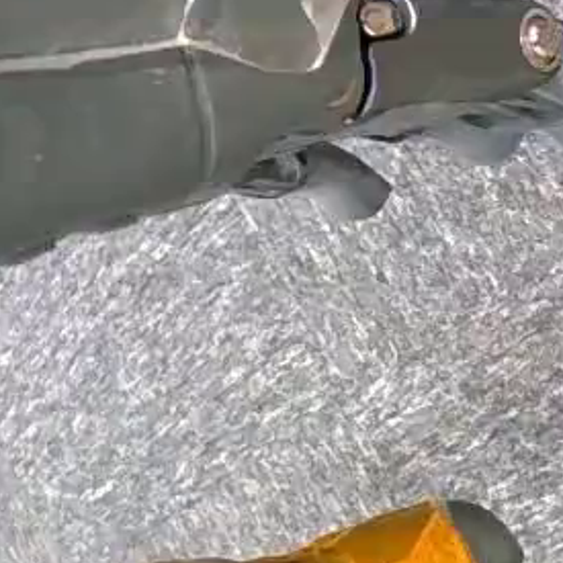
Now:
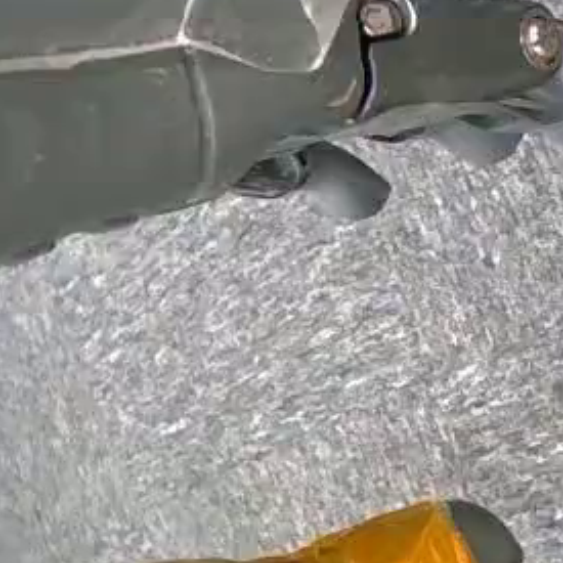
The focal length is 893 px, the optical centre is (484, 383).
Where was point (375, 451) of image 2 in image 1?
[302, 478]
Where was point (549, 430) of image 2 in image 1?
[462, 429]
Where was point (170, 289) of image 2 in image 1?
[78, 355]
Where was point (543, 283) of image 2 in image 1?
[435, 288]
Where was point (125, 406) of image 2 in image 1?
[49, 479]
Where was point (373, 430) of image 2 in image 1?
[296, 459]
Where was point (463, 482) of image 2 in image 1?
[390, 493]
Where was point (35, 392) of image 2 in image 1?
out of view
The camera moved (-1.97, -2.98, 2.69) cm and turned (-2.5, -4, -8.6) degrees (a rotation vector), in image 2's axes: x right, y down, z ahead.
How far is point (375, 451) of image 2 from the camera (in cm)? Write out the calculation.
In image 1: (302, 478)
Lens distortion: small
With the camera's turn undone = (302, 478) rotated by (2.5, 4, 8.6) degrees = (357, 415)
Disparity in y = 415 - 451 = -36 px
Pixels from centre = 415 - 383 = 32 px
Depth = (focal length * move down - pixels from centre * move ahead) / disparity = (893 * (-2.98) - 32 * 2.69) / (-36) = (-2661.14 - 86.08) / (-36) = -2747.22 / (-36) = 76.3 cm
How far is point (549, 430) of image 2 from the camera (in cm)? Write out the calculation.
In image 1: (462, 429)
Lens distortion: small
With the camera's turn undone = (462, 429) rotated by (2.5, 4, 8.6) degrees = (520, 391)
Disparity in y = 391 - 430 = -39 px
Pixels from centre = 391 - 383 = 8 px
Depth = (focal length * move down - pixels from centre * move ahead) / disparity = (893 * (-2.98) - 8 * 2.69) / (-39) = (-2661.14 - 21.52) / (-39) = -2682.66 / (-39) = 68.8 cm
